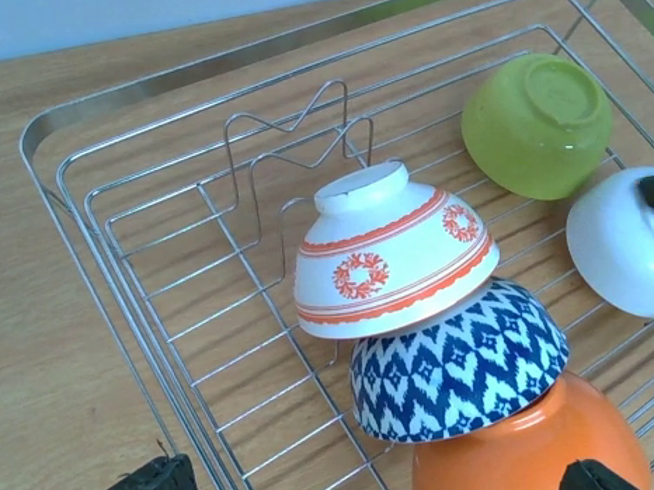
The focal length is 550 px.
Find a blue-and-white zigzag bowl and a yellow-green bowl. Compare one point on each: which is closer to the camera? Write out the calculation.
Blue-and-white zigzag bowl: pixel (461, 362), depth ~ 23.7 cm
Yellow-green bowl: pixel (538, 124), depth ~ 37.1 cm
Comparison: 23.7 < 37.1
Answer: blue-and-white zigzag bowl
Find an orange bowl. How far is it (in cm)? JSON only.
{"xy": [524, 489], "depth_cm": 22.5}
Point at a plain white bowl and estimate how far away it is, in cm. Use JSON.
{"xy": [636, 249], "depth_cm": 34.9}
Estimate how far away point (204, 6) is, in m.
0.42
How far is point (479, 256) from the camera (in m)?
0.25
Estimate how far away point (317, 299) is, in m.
0.25
